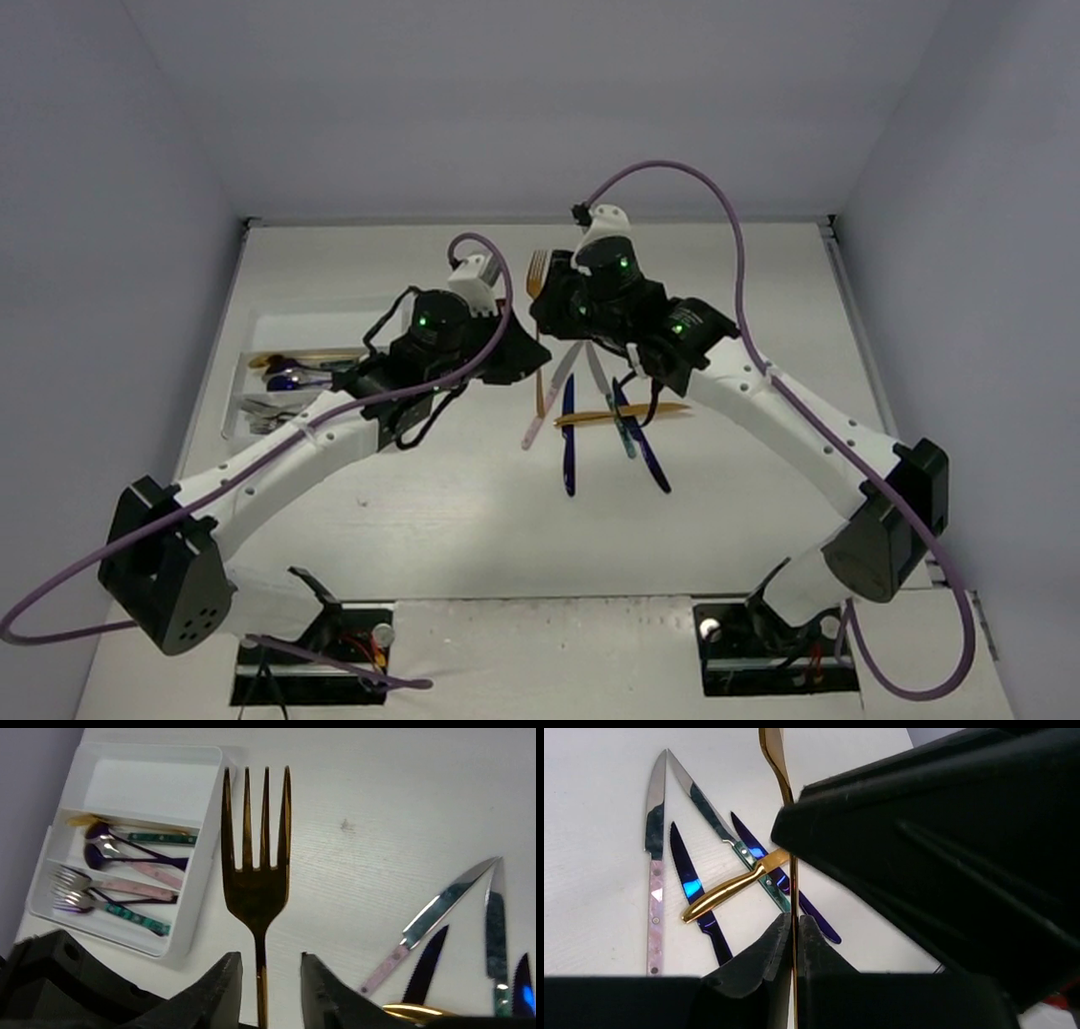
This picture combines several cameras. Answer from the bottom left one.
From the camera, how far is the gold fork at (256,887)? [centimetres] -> Depth: 14 centimetres.
